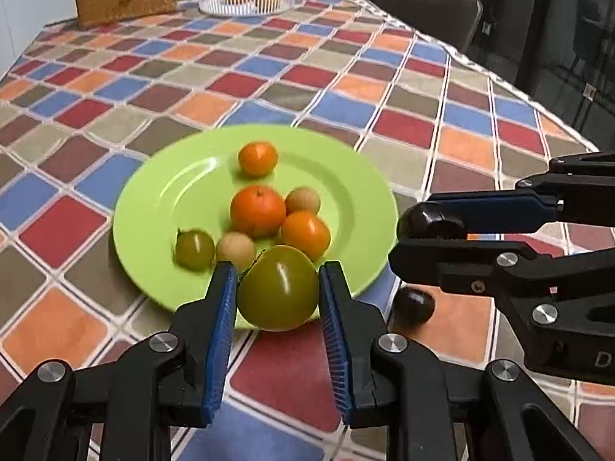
In a 1x2 grid whose cells are indexed by decreasing x, which cell contains the green plate located at <187, 187>, column 0 or column 1? column 1
Which half of the photo should I crop off to remove the part of the green plate located at <187, 187>, left or right? left
